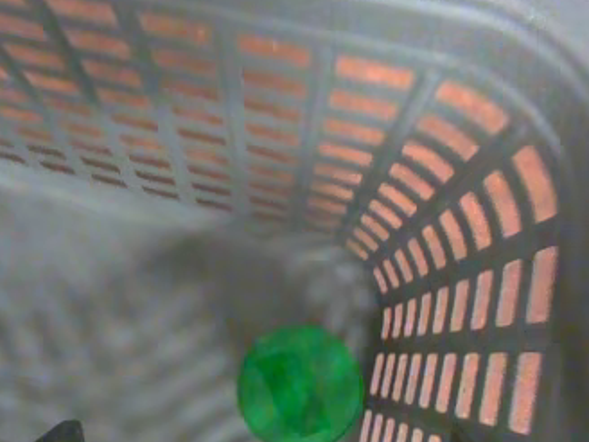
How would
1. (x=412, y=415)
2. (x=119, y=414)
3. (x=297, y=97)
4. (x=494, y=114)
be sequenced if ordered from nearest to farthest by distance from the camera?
(x=494, y=114), (x=297, y=97), (x=412, y=415), (x=119, y=414)

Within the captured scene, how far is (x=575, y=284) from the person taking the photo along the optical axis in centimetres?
17.7

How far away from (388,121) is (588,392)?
0.122 meters

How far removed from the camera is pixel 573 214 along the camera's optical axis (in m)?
0.181

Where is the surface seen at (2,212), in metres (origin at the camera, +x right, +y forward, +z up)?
(-0.208, 0.404, 0.006)

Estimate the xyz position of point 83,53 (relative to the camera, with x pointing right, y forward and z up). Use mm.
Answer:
(-88, 239, 70)

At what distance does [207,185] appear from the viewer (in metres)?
0.358

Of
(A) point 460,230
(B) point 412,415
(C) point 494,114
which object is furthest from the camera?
(B) point 412,415

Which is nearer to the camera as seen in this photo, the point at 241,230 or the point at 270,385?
the point at 270,385

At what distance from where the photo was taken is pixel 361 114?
9.34 inches

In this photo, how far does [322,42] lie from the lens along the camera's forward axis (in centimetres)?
19.8

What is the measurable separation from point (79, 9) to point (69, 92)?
0.075 meters

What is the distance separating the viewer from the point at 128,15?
207mm

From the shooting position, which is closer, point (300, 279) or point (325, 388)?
point (325, 388)

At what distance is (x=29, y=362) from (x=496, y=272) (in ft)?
1.009

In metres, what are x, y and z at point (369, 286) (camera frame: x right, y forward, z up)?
(0.049, 0.391, -0.044)

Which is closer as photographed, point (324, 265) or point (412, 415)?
point (412, 415)

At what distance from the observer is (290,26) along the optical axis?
19.4 cm

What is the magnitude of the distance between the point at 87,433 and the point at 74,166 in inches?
6.93

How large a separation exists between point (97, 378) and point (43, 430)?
0.048 meters

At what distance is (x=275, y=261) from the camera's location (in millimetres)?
401

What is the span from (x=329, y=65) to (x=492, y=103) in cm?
5.7

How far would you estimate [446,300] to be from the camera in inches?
10.96
